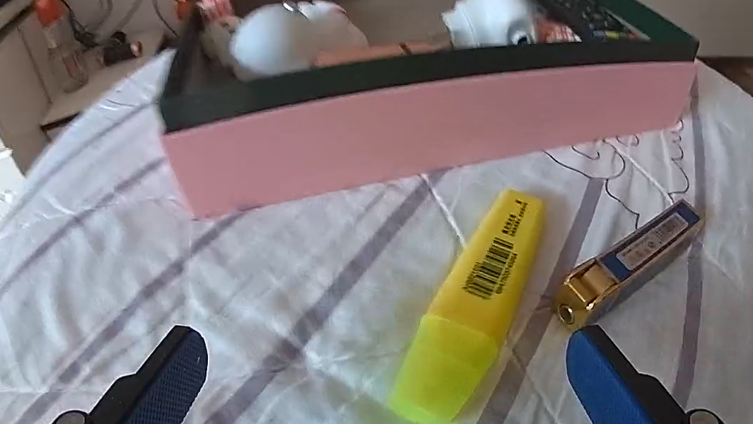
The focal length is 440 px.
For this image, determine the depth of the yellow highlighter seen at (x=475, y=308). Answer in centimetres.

12.9 centimetres

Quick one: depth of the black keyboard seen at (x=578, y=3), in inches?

9.8 inches

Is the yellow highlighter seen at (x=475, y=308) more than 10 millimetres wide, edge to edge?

yes

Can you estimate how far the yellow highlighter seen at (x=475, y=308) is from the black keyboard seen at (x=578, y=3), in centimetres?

22.9 centimetres

